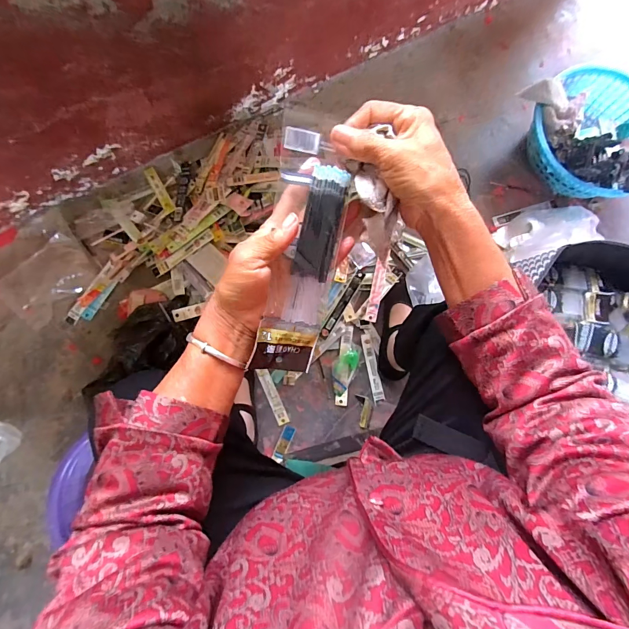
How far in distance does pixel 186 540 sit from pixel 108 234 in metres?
0.790

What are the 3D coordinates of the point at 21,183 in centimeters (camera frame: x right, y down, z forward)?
(-63.1, -28.2, 73.7)

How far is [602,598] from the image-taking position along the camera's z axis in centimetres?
15.0

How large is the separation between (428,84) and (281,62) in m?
0.425

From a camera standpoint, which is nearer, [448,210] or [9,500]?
[448,210]

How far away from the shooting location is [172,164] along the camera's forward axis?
859mm

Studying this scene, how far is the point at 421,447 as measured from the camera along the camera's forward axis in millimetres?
395

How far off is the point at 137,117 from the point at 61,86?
0.473ft

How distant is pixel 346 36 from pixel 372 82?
0.470 feet

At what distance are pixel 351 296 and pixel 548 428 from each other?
1.799 feet

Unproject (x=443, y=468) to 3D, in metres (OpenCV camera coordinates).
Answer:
(0.104, 0.125, 0.277)

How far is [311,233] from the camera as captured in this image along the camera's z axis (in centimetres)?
29.1

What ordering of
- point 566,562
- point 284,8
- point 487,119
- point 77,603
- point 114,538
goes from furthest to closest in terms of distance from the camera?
point 487,119
point 284,8
point 114,538
point 77,603
point 566,562

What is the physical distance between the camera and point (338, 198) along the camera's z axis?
0.937ft

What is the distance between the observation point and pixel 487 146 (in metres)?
0.891

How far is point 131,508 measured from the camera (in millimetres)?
254

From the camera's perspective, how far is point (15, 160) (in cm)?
68.1

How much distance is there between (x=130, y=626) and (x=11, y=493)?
0.777m

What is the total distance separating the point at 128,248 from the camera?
0.822m

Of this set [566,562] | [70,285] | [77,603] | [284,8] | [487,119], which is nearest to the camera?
[566,562]

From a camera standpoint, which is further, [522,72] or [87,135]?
[522,72]

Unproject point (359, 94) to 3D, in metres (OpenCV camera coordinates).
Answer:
(0.121, -0.592, 0.923)
